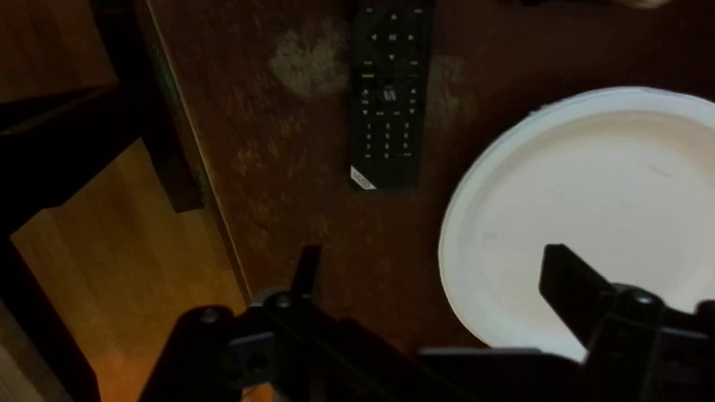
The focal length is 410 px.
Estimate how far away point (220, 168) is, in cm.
31.8
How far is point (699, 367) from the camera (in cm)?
11.2
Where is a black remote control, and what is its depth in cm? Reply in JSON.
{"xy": [391, 23], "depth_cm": 27.4}
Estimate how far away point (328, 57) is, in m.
0.291
